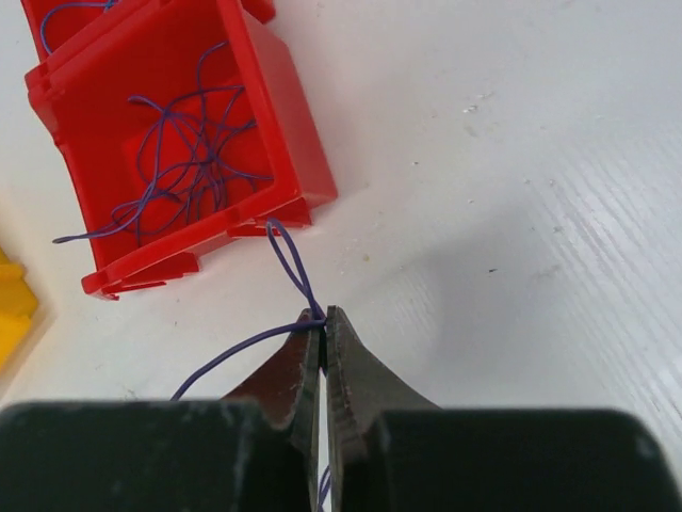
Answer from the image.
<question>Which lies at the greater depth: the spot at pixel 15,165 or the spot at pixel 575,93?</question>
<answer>The spot at pixel 15,165.</answer>
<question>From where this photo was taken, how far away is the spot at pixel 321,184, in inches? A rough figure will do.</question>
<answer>10 in.</answer>
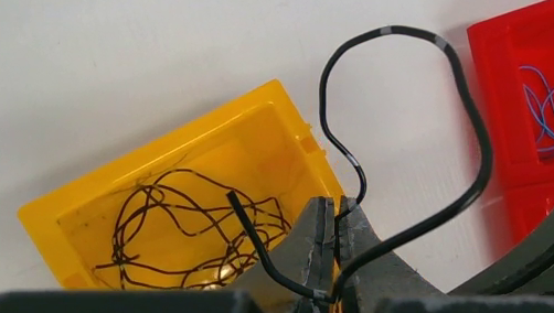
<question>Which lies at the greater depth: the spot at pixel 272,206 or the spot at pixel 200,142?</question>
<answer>The spot at pixel 272,206.</answer>
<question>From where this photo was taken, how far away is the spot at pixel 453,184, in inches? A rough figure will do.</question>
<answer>13 in.</answer>
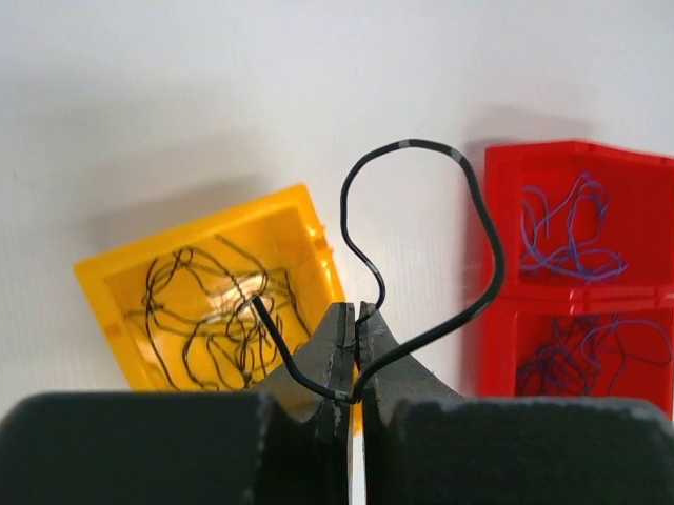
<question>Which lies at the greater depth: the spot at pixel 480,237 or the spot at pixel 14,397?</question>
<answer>The spot at pixel 480,237.</answer>
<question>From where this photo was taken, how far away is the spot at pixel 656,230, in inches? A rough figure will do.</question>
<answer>16 in.</answer>
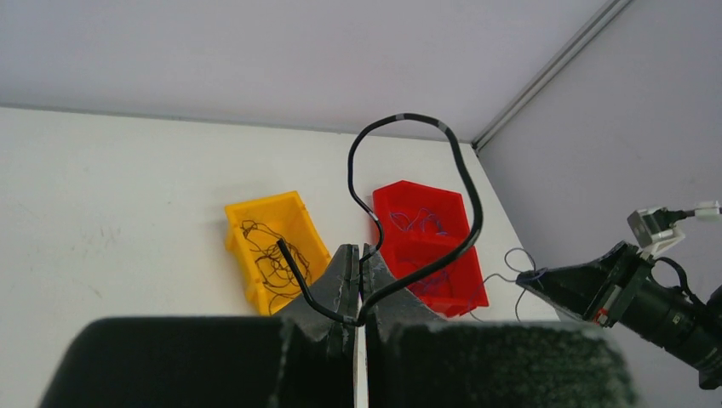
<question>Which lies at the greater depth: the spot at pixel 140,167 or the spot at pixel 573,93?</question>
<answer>The spot at pixel 573,93.</answer>
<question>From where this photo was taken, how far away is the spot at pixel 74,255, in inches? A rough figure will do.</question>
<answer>19 in.</answer>
